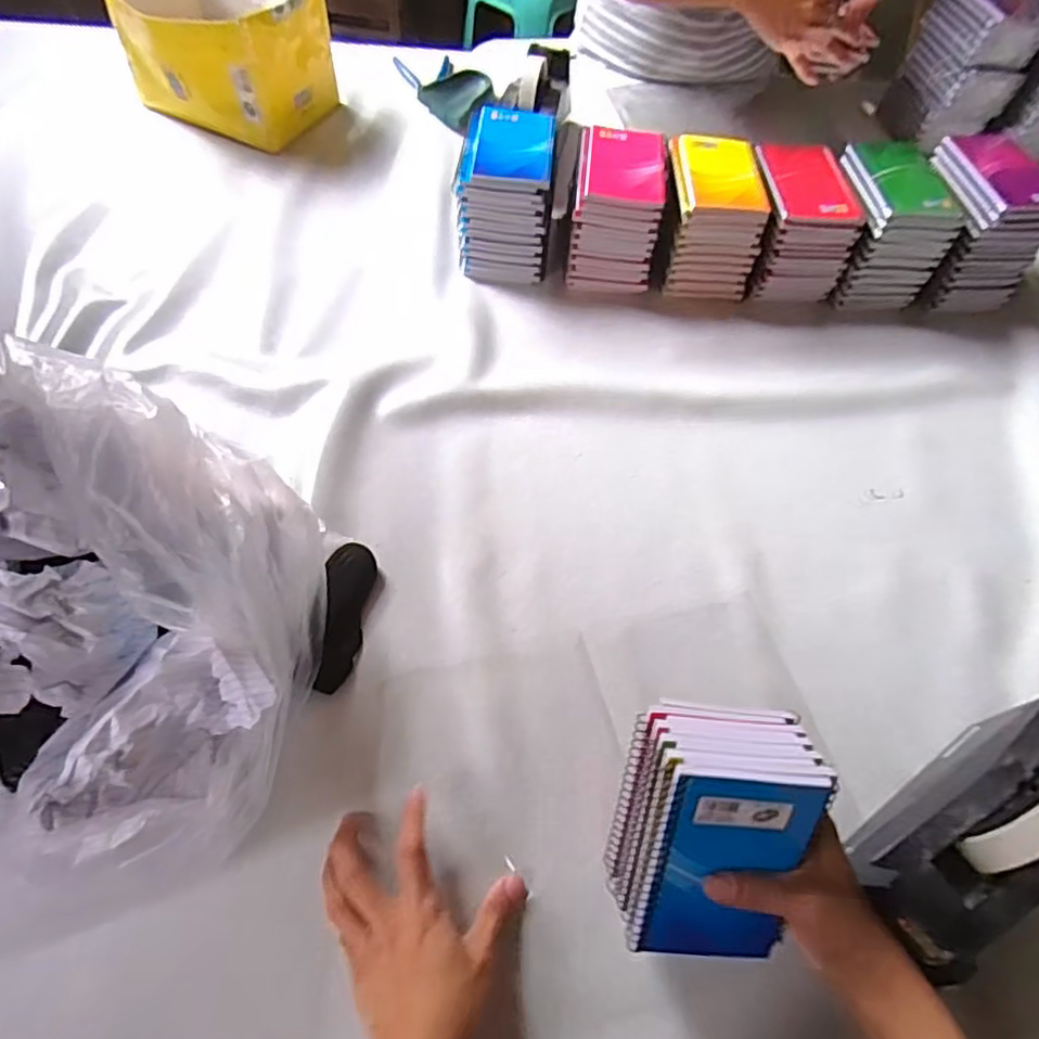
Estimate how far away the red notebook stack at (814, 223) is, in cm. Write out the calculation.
Edges: (807, 145), (807, 302)
Real span ≈ 18.1 cm
Span in the image = 302 - 145 = 157 px
Focal length ≈ 660 px
Distance = focal length · real span / span in the image = 660 · 18.1 / 157 = 76.1 cm
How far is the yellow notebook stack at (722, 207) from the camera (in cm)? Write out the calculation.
Edges: (721, 138), (714, 299)
Real span ≈ 18.5 cm
Span in the image = √((721 - 714)² + (299 - 138)²) = 161 px
Distance = focal length · real span / span in the image = 660 · 18.5 / 161 = 75.8 cm
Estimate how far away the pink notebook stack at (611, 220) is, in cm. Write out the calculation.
Edges: (629, 130), (607, 293)
Real span ≈ 18.7 cm
Span in the image = √((629 - 607)² + (293 - 130)²) = 164 px
Distance = focal length · real span / span in the image = 660 · 18.7 / 164 = 75.3 cm
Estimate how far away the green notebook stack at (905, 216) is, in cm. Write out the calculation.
Edges: (897, 141), (897, 309)
Real span ≈ 19.5 cm
Span in the image = 309 - 141 = 168 px
Distance = focal length · real span / span in the image = 660 · 19.5 / 168 = 76.6 cm
